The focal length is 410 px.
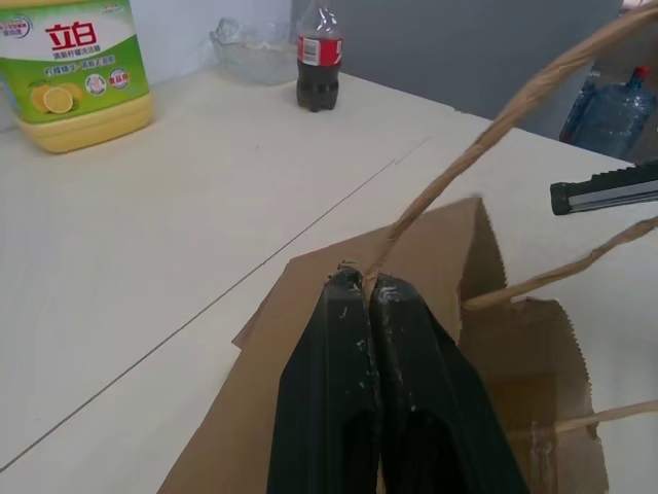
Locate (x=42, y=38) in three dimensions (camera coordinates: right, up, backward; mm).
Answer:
(-283, 206, -397)

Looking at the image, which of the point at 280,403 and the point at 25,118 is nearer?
the point at 280,403

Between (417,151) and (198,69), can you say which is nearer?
(417,151)

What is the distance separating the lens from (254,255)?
0.358 m

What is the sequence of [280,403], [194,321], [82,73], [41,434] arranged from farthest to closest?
[82,73]
[194,321]
[41,434]
[280,403]

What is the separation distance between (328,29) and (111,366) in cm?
46.2

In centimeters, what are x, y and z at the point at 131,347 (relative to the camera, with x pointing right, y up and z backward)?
(-13.8, -6.9, -28.1)

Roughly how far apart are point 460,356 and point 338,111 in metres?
0.575

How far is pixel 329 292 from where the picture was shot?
0.264 ft

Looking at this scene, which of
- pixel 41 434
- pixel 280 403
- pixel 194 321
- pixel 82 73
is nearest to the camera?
pixel 280 403

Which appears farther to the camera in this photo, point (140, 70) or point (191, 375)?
point (140, 70)

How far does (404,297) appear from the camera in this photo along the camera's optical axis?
77mm

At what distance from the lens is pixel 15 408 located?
24.4cm

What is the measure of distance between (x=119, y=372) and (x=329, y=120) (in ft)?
1.397

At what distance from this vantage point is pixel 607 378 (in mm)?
280

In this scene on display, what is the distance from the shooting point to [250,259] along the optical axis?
353mm

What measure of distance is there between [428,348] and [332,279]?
0.101ft

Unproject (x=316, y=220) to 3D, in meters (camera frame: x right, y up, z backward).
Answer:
(-0.014, 0.026, -0.400)

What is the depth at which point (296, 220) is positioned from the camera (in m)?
0.398

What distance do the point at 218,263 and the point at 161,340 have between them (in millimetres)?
83

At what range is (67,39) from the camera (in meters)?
0.410

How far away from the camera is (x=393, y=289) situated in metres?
0.080

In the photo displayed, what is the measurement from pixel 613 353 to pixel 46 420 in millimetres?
381
